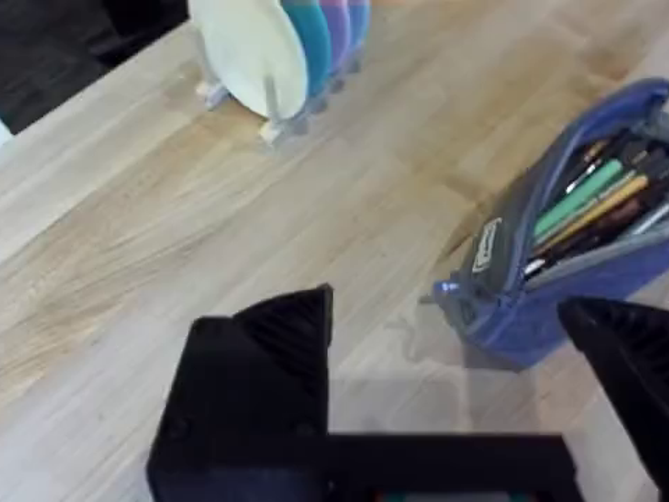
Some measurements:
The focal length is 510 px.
Between the spot at column 52, row 173 and the spot at column 360, row 398, the one more in the foreground is the spot at column 360, row 398.
The spot at column 188, row 207 is at a depth of 39.3 cm.
The distance between the lens and the spot at column 388, row 476 is 9.2 cm.
From where the picture was taken, the spot at column 611, row 446 is about 33.5 cm away.
From the spot at column 360, row 398 to the spot at column 245, row 87 it is 25.0 cm.
The camera is separated from the spot at column 245, row 87 by 39.9 cm.
Measured point to point, the spot at column 611, row 446 and the spot at column 188, row 207 are 34.3 cm apart.
